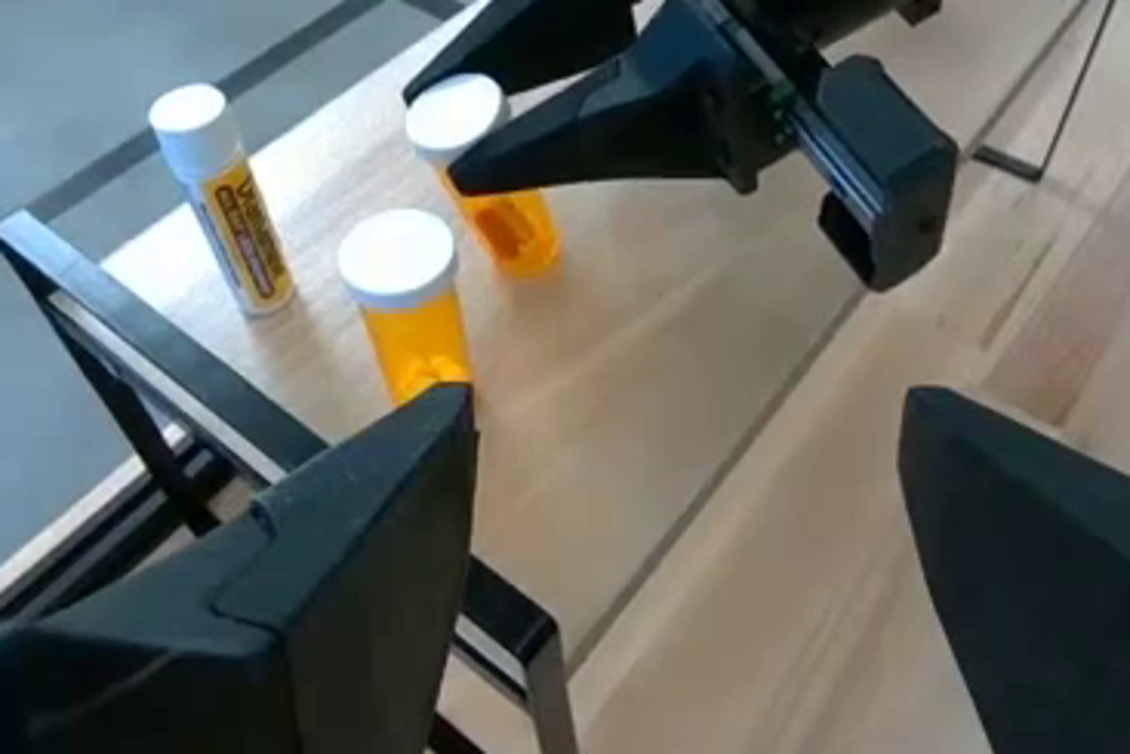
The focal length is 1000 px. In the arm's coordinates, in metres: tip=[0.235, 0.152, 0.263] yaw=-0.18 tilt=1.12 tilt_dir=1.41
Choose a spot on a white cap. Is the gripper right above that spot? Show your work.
White cap: at (398, 250)
Spot straight below the gripper: below the image
Offset right in the image: about -0.063 m
Offset up in the image: about 0.097 m
Image right, in the arm's axes = (cos(yaw), sin(yaw)) = (cos(-0.18), sin(-0.18)) = (0.984, -0.179)
Image up, in the arm's axes = (-sin(yaw), cos(yaw)) = (0.179, 0.984)
Move = offset right * image right + offset up * image up = -0.063 * (0.984, -0.179) + 0.097 * (0.179, 0.984) = (-0.045, 0.107) m
Target = tip + move = (0.235, 0.152) + (-0.045, 0.107) = (0.190, 0.259) m
Length of the move = sqrt((-0.045)^2 + 0.107^2) = 0.116 m
Lined up (within 0.02 m)? 0.116 >= 0.02, so no
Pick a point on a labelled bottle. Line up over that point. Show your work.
Labelled bottle: at (192, 118)
Spot straight below the gripper: below the image
Offset right in the image: about -0.119 m
Offset up in the image: about 0.135 m
Image right, in the arm's axes = (cos(yaw), sin(yaw)) = (cos(-0.18), sin(-0.18)) = (0.984, -0.179)
Image up, in the arm's axes = (-sin(yaw), cos(yaw)) = (0.179, 0.984)
Move = offset right * image right + offset up * image up = -0.119 * (0.984, -0.179) + 0.135 * (0.179, 0.984) = (-0.093, 0.154) m
Target = tip + move = (0.235, 0.152) + (-0.093, 0.154) = (0.142, 0.306) m
Length of the move = sqrt((-0.093)^2 + 0.154^2) = 0.180 m
Lined up before the move (within 0.02 m)? 0.180 >= 0.02, so no
